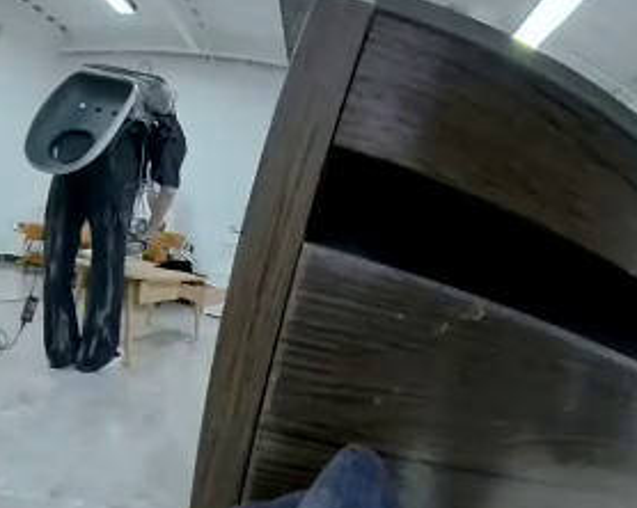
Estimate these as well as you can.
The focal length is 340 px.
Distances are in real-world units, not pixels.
Prompt: Distance, pixel x=374, y=360 to pixel x=30, y=426?
Response: 1.337 metres or so.

Prompt: Distance, pixel x=221, y=65 to pixel x=445, y=97?
Response: 4.396 metres or so.

Prompt: Distance, pixel x=470, y=431 to pixel x=28, y=195?
Response: 4.957 metres or so.

Prompt: which one is more distant pixel x=161, y=289 or pixel x=221, y=65
Response: Pixel x=221, y=65 is farther.

Prompt: What is the depth value of pixel x=28, y=195?
Response: Around 3.596 metres.

